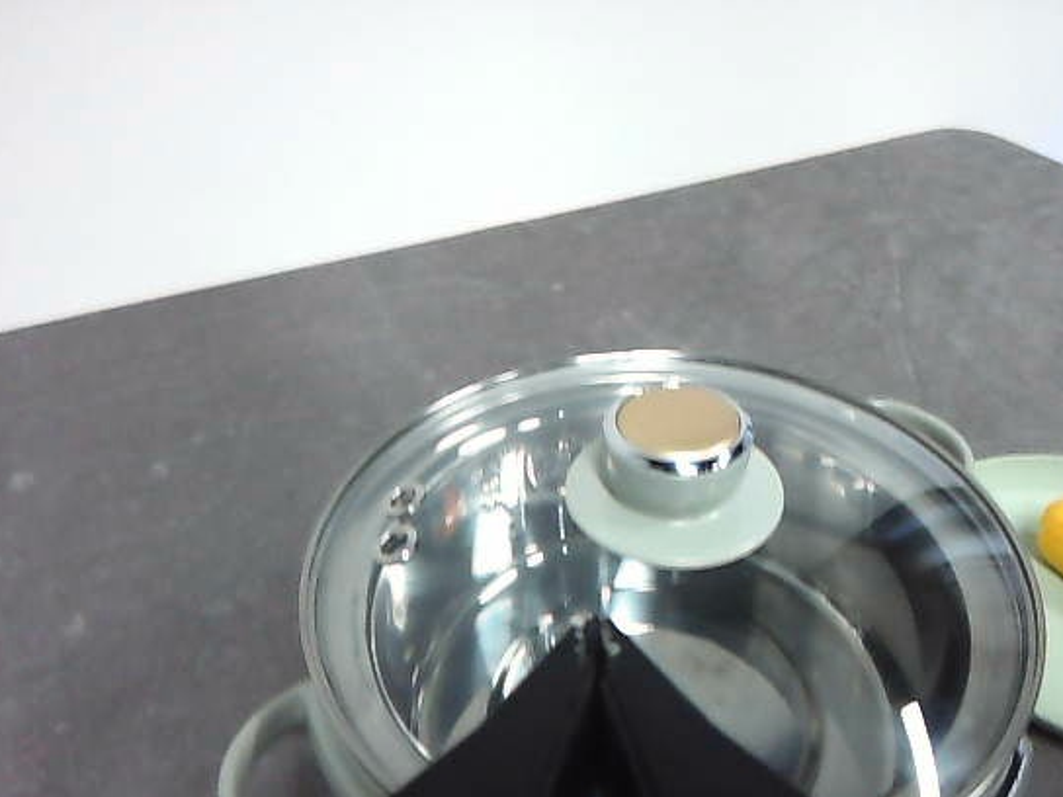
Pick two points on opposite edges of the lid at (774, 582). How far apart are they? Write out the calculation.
True size ≈ 24.3 cm
Opposite edges: (309, 558), (1035, 597)
Size in the image = √((1035 − 309)² + (597 − 558)²) = 727 px
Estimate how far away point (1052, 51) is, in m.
1.00
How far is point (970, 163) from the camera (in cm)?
92.6
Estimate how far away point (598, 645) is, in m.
0.12
